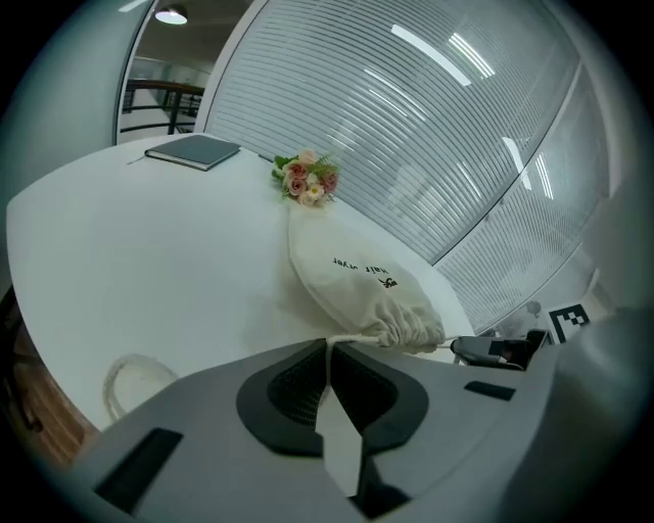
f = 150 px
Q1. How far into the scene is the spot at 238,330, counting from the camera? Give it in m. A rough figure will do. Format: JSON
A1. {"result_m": 0.11}

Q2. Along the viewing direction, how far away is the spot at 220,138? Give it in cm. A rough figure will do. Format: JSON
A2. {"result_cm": 40}

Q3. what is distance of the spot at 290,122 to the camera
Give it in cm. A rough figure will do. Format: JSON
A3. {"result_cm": 37}

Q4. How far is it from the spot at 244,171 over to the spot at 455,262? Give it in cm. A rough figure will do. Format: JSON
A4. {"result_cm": 86}

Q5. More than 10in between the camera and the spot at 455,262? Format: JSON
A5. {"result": true}

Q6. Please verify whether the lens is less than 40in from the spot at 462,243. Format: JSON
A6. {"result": true}

